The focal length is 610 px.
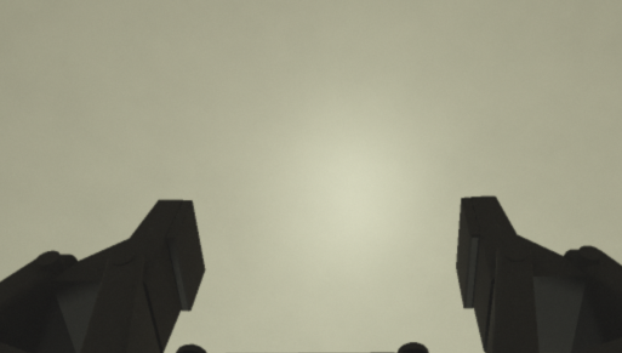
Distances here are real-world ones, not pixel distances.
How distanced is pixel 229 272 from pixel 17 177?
0.246 metres

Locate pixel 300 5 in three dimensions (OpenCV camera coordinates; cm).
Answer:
(-1.0, -15.5, 55.4)

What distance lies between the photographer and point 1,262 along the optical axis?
0.743m

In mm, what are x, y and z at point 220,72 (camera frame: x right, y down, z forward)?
(-87, -100, 595)

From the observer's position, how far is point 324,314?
2.442 ft

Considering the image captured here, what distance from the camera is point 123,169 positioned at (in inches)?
26.07

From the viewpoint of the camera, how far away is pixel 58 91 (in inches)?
24.49

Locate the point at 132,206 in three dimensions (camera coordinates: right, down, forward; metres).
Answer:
(-0.192, 0.032, 0.686)

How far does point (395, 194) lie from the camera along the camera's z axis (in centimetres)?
64.8

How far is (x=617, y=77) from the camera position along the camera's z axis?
0.558 m

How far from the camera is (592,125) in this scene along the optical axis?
0.586m

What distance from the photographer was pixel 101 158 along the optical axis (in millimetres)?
658

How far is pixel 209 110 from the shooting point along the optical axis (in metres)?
0.618
